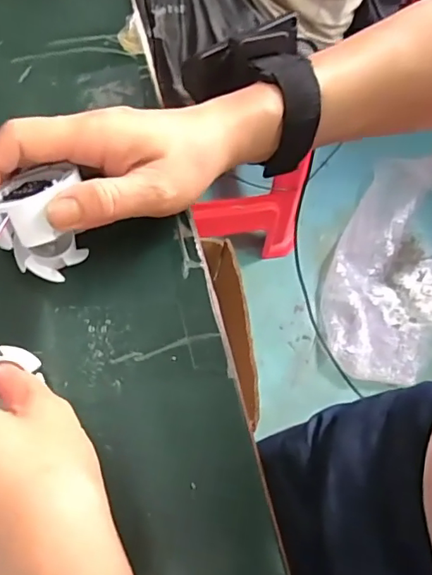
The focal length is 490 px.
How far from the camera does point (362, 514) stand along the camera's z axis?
400 millimetres

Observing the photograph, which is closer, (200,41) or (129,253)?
(129,253)

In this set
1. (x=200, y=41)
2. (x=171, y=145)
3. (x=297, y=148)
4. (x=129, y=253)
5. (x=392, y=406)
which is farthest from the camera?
(x=200, y=41)

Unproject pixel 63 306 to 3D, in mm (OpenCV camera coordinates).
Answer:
(-86, 12, 261)

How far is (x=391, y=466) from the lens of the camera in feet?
1.347

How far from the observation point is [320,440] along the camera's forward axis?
457 mm

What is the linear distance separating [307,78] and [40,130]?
0.152 metres

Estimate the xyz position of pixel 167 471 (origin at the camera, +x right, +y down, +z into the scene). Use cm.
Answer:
(-2.5, 9.1, 23.2)

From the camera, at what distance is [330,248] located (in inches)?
46.87

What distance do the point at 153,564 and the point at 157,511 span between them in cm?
2.3

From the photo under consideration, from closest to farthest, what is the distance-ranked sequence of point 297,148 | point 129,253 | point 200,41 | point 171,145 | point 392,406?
point 171,145, point 129,253, point 297,148, point 392,406, point 200,41

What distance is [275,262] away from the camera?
3.863 feet

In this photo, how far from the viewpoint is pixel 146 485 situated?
0.744 feet

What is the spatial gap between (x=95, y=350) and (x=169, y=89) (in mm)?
546

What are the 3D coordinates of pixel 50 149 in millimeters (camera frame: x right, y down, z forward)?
(-82, -66, 235)

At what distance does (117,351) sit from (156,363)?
22 mm

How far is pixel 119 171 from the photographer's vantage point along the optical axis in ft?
0.822

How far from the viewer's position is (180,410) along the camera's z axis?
0.809ft

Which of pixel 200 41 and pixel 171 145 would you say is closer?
pixel 171 145

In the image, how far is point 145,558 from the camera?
21.4 centimetres

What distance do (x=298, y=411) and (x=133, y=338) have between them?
2.658 feet

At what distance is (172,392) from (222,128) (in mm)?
140
